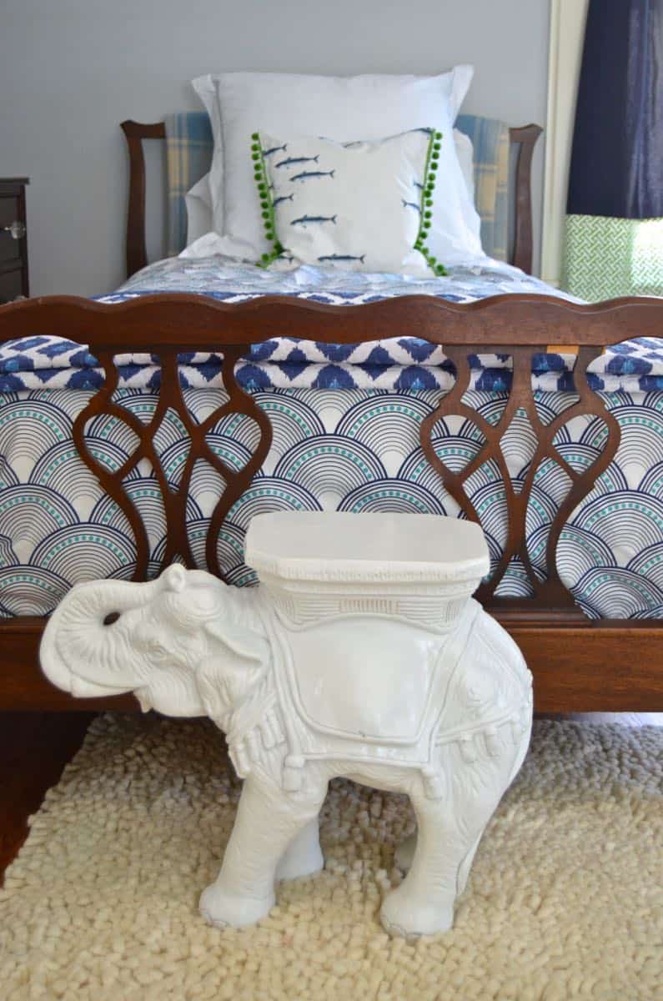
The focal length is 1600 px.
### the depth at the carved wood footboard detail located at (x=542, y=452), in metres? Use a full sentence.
In camera coordinates, the carved wood footboard detail located at (x=542, y=452) has a depth of 2.19 m.

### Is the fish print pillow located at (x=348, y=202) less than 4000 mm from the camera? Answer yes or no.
Yes

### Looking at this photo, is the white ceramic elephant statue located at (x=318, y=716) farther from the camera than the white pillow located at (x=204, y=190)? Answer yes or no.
No

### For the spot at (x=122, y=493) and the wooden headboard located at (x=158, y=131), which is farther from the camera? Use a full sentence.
For the spot at (x=122, y=493) versus the wooden headboard located at (x=158, y=131), the deeper object is the wooden headboard located at (x=158, y=131).

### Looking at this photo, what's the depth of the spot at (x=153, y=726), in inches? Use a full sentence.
The camera is separated from the spot at (x=153, y=726) by 102 in.

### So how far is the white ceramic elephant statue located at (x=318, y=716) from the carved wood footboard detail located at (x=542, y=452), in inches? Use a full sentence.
The segment joining the white ceramic elephant statue located at (x=318, y=716) and the carved wood footboard detail located at (x=542, y=452) has a length of 19 in.

